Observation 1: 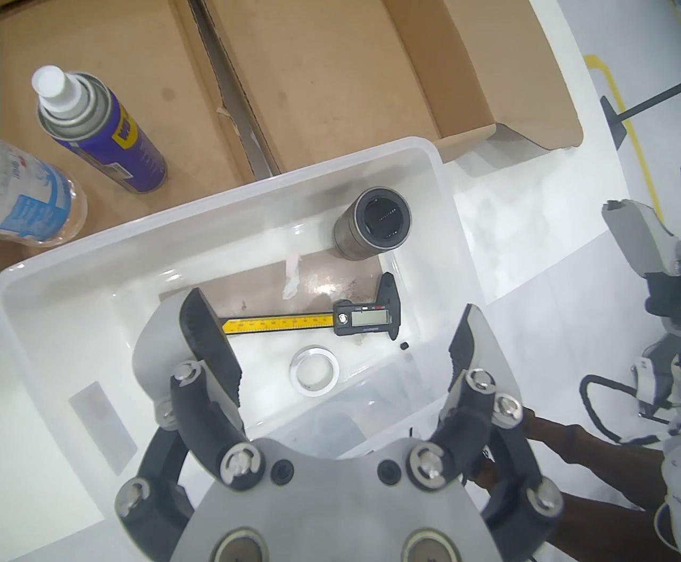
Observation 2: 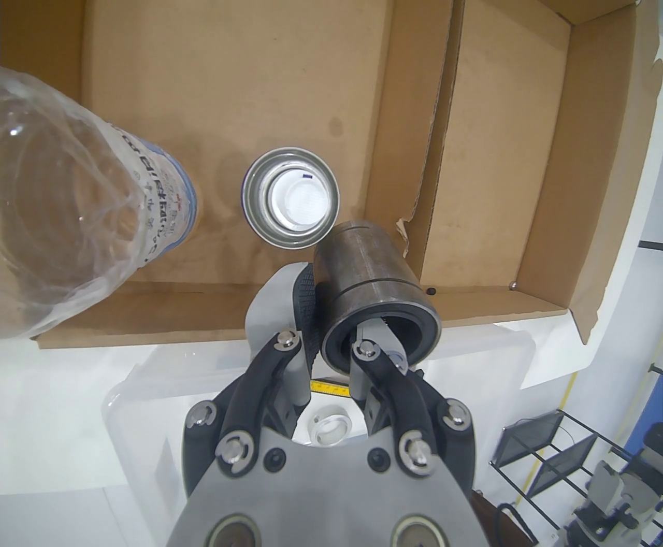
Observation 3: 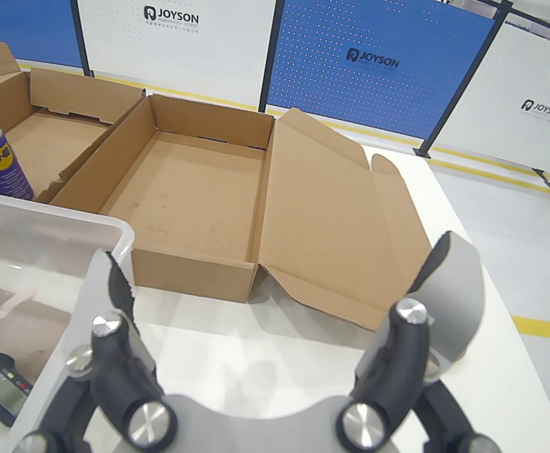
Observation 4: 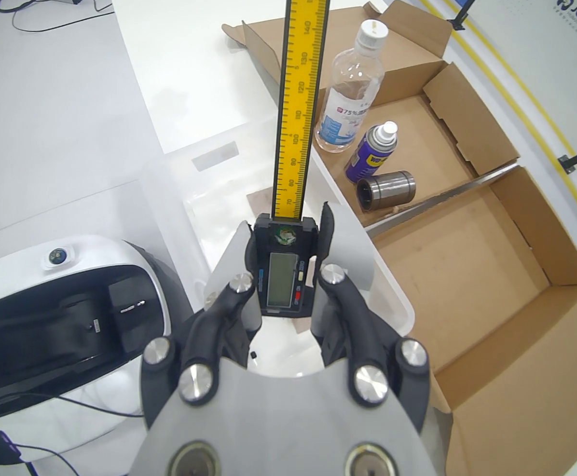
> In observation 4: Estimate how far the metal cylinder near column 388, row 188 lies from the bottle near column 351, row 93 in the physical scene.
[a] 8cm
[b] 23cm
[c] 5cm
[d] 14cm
[d] 14cm
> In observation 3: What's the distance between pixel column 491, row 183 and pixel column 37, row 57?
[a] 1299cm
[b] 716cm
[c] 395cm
[c] 395cm
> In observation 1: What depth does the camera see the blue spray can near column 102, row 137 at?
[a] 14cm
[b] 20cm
[a] 14cm
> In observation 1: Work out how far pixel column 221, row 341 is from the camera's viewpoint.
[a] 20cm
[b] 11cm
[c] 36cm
[b] 11cm
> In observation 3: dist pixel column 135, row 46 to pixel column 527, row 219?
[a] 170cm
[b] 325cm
[b] 325cm
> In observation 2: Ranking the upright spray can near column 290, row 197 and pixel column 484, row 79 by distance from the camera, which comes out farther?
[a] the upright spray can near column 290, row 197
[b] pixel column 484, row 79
[b] pixel column 484, row 79
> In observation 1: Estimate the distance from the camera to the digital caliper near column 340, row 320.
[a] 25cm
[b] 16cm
[a] 25cm
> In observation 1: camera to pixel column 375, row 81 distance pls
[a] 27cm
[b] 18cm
[a] 27cm
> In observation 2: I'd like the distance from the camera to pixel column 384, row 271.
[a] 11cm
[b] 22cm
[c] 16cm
[a] 11cm
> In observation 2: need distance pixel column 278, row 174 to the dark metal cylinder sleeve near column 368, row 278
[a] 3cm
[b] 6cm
[b] 6cm
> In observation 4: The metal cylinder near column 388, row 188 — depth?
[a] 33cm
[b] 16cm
[a] 33cm
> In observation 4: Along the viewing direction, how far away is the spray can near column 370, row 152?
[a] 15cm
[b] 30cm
[b] 30cm
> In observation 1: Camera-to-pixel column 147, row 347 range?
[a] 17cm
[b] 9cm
[b] 9cm
